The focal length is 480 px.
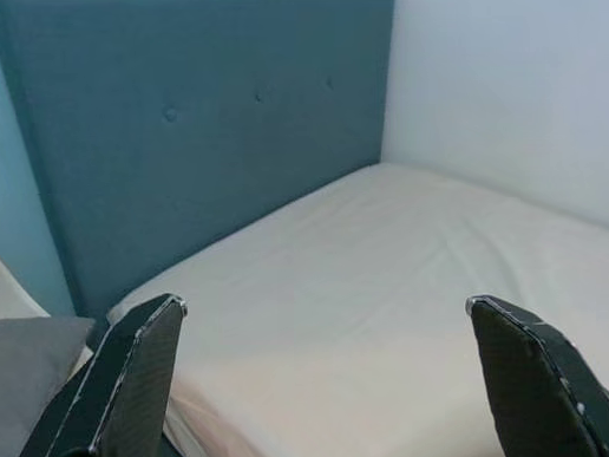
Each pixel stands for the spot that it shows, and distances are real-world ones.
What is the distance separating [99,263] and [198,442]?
0.373 m

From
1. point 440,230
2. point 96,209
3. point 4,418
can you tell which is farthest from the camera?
point 440,230

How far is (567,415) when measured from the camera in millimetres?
72

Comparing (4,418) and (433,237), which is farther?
(433,237)

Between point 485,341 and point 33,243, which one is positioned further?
point 33,243

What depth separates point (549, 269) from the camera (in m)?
0.881

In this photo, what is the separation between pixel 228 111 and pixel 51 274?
44.8cm

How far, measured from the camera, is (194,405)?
674 mm

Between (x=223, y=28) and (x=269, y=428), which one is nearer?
(x=269, y=428)

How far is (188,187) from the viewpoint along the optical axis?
922mm

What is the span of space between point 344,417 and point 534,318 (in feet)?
1.859

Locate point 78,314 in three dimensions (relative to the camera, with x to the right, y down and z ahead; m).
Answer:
(-0.437, 0.167, 0.925)

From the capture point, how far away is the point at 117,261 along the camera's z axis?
2.879ft

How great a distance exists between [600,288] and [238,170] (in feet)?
2.289

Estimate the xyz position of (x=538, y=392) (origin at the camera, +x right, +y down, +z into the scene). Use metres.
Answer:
(0.039, 0.027, 0.080)

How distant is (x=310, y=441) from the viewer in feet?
1.913

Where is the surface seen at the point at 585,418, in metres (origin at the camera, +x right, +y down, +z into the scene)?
(0.041, 0.028, 0.069)

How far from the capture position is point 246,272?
2.977 feet

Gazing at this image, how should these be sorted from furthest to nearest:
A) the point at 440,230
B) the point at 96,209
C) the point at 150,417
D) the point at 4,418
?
the point at 440,230 → the point at 96,209 → the point at 4,418 → the point at 150,417

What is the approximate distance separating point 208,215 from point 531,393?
927 mm

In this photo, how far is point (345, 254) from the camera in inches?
37.32

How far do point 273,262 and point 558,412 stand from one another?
0.863 metres

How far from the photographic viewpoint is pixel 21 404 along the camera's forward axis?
56.6 cm
